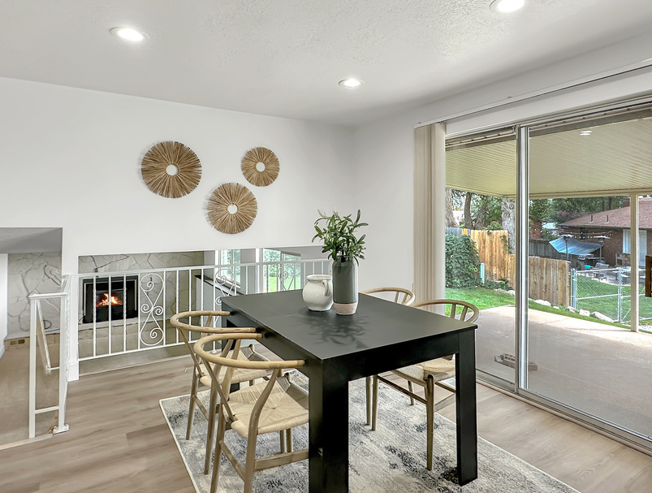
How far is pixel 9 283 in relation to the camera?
5.94m

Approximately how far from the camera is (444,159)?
11.7ft

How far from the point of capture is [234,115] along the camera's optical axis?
4.13 metres

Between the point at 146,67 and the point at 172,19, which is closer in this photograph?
the point at 172,19

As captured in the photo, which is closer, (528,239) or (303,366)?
(303,366)

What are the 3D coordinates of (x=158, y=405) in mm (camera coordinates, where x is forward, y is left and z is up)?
(3095, 1177, -1120)

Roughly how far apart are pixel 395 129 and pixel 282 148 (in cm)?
120

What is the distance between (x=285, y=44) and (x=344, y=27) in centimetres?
42

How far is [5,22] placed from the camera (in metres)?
2.26

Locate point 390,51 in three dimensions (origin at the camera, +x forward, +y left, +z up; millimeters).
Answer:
(2562, -412, 1230)

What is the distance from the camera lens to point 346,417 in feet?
5.44

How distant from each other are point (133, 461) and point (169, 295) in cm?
492

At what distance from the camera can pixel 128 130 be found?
3674 mm

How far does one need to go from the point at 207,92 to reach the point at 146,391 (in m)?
2.42

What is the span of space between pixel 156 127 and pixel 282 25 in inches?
78.8

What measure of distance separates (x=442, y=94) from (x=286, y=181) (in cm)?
185

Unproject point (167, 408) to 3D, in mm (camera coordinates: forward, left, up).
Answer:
(3009, 1084, -1112)

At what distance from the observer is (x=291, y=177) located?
178 inches

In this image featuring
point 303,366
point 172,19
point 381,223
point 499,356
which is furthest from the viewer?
point 381,223

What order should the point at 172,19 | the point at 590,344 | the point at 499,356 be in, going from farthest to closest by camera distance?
the point at 499,356
the point at 590,344
the point at 172,19

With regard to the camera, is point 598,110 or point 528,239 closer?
point 598,110

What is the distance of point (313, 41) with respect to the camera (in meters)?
2.43

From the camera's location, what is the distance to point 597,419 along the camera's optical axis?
259 centimetres
